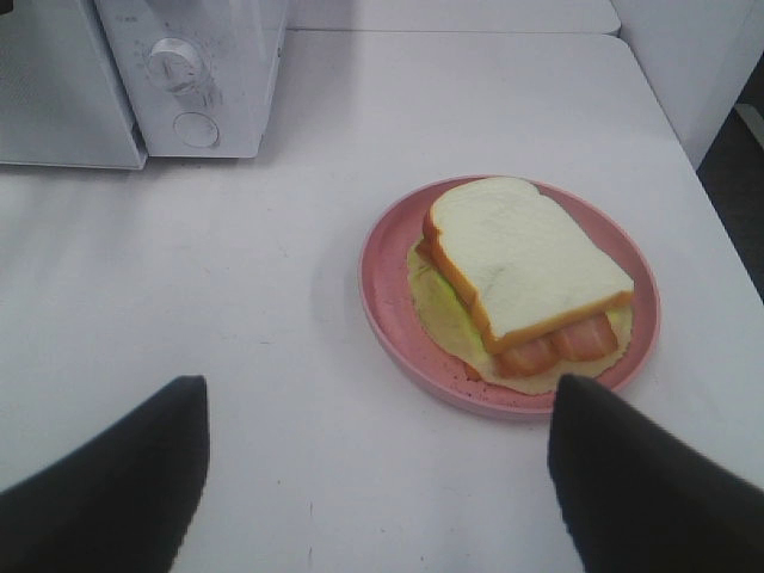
Prompt: depth from camera for the sandwich seen at (516, 293)
Response: approx. 38.3cm

Prompt: Measure the width of the round button seen at (195, 128) from the image.
Response: approx. 3.5cm

Prompt: For my lab report, what is the width of the sandwich seen at (516, 293)?
Response: approx. 16.1cm

